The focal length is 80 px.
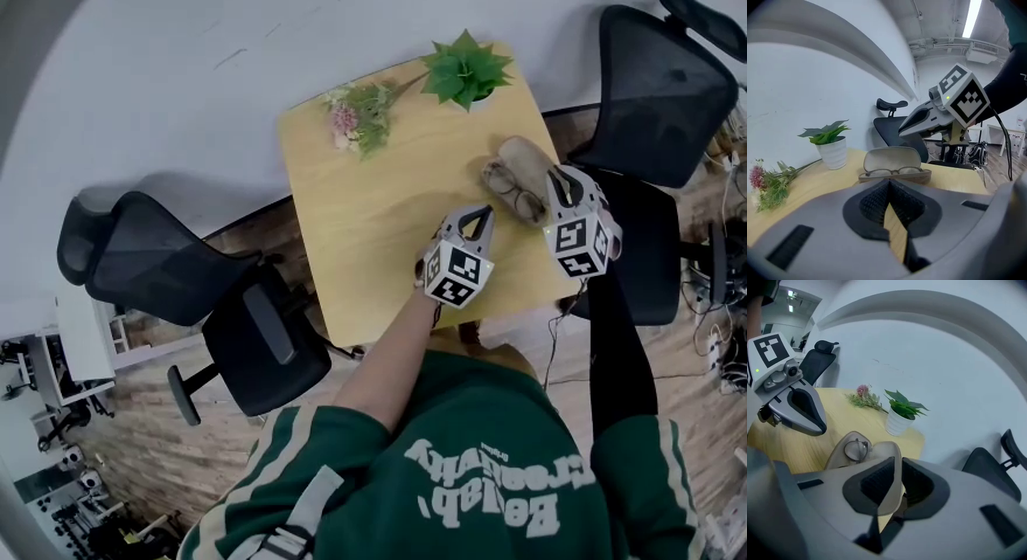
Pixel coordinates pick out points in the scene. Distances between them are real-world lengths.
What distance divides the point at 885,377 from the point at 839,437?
0.427 metres

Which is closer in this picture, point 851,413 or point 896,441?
point 896,441

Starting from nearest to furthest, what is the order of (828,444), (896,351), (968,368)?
(828,444), (968,368), (896,351)

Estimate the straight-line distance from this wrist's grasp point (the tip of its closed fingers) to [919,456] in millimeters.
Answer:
224

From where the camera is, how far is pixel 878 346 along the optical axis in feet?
1.476

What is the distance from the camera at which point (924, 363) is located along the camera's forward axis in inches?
13.82

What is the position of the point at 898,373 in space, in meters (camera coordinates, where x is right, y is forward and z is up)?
(0.063, 0.436, 0.272)

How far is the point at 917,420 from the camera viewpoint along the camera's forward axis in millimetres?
448

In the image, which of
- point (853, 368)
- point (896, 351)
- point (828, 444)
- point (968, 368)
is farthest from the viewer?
point (853, 368)

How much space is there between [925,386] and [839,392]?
18.80 inches

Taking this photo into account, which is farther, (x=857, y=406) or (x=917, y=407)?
(x=857, y=406)

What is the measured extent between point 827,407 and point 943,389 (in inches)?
21.11

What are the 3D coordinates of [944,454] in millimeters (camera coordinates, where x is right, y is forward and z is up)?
(344, 405, -216)

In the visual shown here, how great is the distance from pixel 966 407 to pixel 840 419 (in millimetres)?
565

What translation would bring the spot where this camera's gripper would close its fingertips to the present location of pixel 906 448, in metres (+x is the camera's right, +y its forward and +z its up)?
(0.062, 0.184, -0.056)

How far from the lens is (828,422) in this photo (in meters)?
0.253

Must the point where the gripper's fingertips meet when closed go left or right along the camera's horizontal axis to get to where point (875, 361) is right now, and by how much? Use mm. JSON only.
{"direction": "left", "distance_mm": 94}

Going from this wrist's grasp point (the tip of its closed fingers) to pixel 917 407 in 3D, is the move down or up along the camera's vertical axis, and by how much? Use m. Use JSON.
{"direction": "up", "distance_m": 0.094}

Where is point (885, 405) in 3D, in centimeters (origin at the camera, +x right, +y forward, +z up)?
(-1.3, 52.8, 9.3)

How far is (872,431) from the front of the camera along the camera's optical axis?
11.85 inches

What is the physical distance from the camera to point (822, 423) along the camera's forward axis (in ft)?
0.413

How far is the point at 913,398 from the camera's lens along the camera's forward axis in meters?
0.432

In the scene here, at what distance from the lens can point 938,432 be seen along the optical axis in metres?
0.402

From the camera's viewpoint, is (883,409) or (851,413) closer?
(851,413)

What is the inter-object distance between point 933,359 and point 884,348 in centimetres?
31.8

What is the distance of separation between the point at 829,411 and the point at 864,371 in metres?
0.418

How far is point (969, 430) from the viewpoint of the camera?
310 mm
